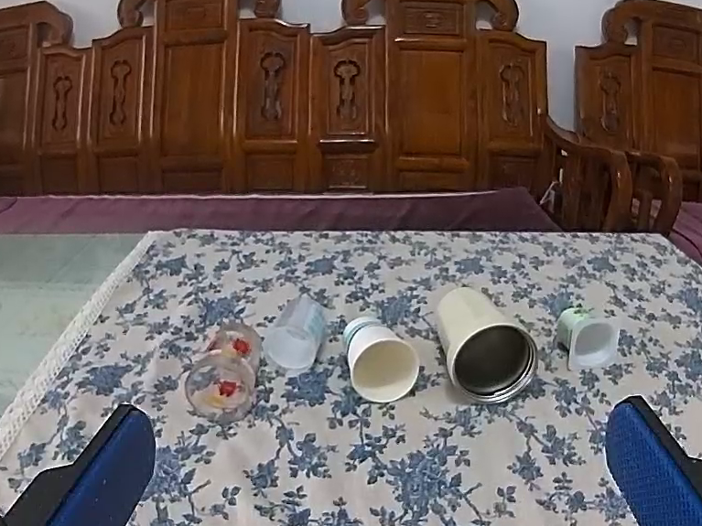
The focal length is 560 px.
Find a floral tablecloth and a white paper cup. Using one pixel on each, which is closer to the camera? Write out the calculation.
Floral tablecloth: pixel (383, 523), depth: about 41.1 cm
White paper cup: pixel (381, 359), depth: about 55.5 cm
Compare the depths: 41.1 < 55.5
Closer to the camera: floral tablecloth
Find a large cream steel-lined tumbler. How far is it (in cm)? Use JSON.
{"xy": [484, 347], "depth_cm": 56.3}
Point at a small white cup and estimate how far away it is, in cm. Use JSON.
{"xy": [587, 338], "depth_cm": 61.5}
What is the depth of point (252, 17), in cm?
156.6
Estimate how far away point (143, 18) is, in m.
1.549
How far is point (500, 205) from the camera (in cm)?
151.5
